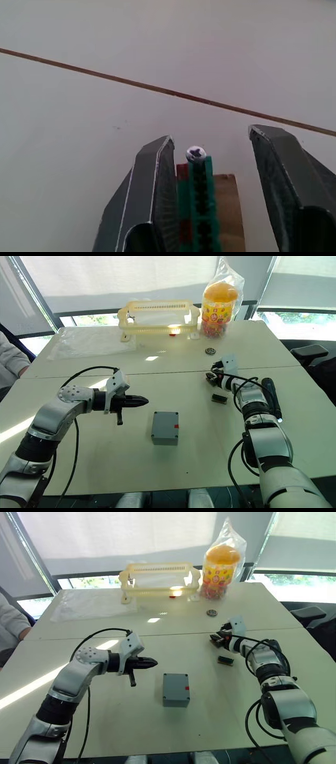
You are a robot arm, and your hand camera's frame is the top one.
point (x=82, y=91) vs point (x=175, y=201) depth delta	5.8 centimeters
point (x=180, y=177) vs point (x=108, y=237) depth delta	4.4 centimeters
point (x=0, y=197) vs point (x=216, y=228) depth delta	3.1 centimeters
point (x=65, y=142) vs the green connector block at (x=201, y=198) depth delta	3.9 centimeters
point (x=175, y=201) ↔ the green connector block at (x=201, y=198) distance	0.8 centimeters
